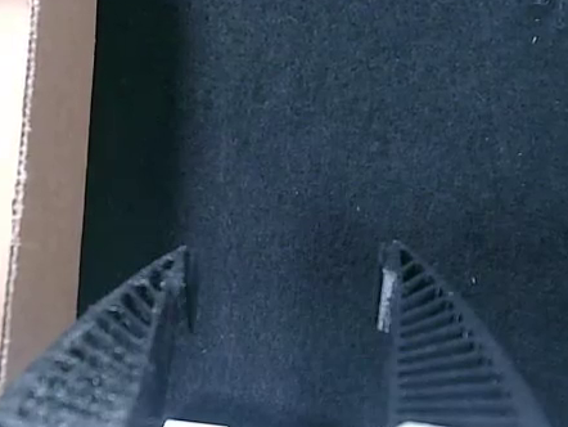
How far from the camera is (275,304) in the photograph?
170 millimetres

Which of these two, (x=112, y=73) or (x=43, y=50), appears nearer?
(x=43, y=50)

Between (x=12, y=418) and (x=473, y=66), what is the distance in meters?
0.157

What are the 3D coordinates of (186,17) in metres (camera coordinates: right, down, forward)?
(-0.031, -0.064, 0.186)

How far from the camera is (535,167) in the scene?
6.93 inches

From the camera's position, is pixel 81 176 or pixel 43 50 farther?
pixel 81 176

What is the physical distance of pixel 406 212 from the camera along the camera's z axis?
17.4 centimetres

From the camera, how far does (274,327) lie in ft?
0.552

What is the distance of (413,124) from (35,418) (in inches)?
5.28

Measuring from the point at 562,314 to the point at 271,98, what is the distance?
104 mm

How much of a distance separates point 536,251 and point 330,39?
0.088 metres

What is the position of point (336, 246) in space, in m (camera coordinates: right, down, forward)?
(0.015, 0.010, 0.172)

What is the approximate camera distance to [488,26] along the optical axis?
0.184 metres

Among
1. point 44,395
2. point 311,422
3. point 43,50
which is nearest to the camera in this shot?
point 44,395

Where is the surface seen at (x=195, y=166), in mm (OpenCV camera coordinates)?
(-27, -14, 177)

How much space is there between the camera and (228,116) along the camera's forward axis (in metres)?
0.180

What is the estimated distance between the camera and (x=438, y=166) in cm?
17.6

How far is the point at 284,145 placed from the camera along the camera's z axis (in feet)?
0.583

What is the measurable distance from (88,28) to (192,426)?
0.120m

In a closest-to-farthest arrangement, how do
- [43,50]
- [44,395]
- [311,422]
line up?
[44,395], [43,50], [311,422]

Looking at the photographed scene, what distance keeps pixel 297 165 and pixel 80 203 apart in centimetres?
6.6

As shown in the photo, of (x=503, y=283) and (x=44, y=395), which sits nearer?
(x=44, y=395)

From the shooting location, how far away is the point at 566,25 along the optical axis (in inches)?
7.23
